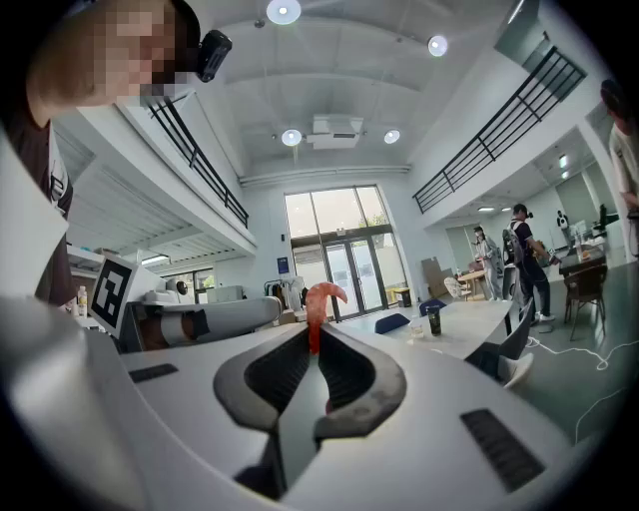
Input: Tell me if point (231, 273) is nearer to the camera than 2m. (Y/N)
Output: N
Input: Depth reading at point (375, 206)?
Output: 5.27m
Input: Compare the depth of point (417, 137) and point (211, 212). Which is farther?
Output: point (417, 137)
